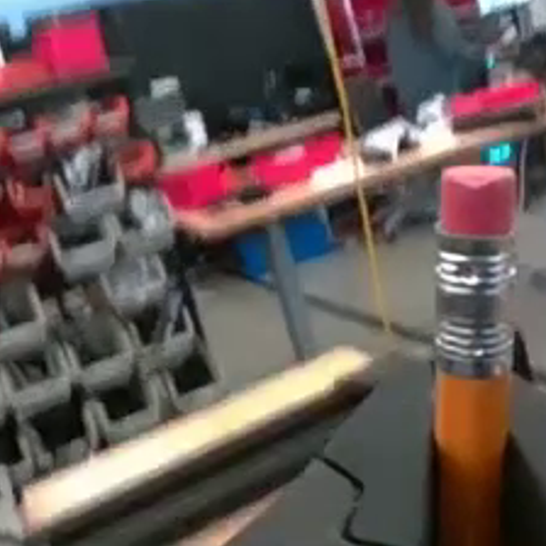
- Between the metal ferrule and the image centre, which has the smaller pixel x-coordinate, the centre or the object?
= the centre
- Which half of a mirrored copy of this photo contains the metal ferrule, left or right?
= left
